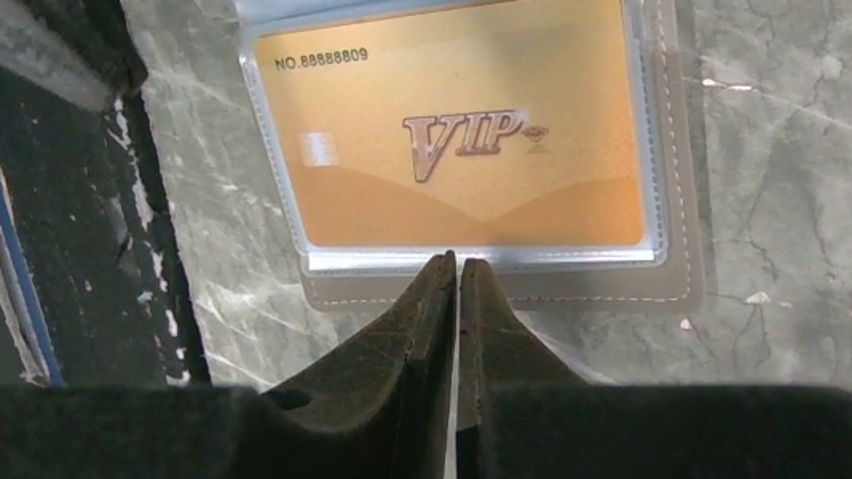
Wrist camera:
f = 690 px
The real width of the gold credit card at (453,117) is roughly 2.1 inches.
